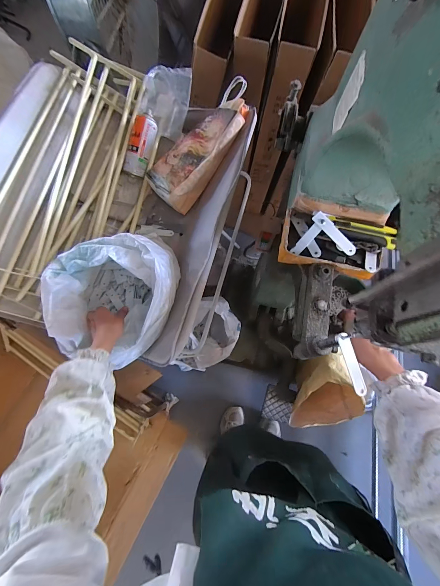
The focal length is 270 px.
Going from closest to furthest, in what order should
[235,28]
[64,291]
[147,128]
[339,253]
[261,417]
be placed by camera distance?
[339,253], [64,291], [147,128], [235,28], [261,417]

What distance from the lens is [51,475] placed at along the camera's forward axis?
27.6 cm

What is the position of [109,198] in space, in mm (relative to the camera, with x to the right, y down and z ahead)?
(-313, -268, 753)

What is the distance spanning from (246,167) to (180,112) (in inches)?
19.88

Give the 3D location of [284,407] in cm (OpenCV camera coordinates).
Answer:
(29.2, 51.8, 120.4)

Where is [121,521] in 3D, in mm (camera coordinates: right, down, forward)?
(-380, 882, 1029)

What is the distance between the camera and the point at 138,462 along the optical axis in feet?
3.626

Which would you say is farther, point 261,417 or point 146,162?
point 261,417

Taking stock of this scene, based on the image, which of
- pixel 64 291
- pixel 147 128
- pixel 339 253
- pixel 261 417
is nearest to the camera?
pixel 339 253

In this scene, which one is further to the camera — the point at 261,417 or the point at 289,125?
the point at 261,417

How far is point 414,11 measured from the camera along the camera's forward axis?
256 mm

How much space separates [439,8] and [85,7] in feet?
4.636

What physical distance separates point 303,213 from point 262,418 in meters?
1.012

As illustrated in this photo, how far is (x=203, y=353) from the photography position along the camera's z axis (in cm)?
117.8

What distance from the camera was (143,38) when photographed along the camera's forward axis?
1579 mm

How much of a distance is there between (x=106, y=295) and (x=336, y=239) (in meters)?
0.556

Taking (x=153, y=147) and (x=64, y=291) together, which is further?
(x=153, y=147)

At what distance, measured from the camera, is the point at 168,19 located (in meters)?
1.781

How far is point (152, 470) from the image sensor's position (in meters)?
1.111

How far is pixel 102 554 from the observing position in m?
0.242

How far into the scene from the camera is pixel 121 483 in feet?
3.510

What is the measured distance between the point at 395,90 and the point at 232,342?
999mm

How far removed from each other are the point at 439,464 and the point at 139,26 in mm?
2247
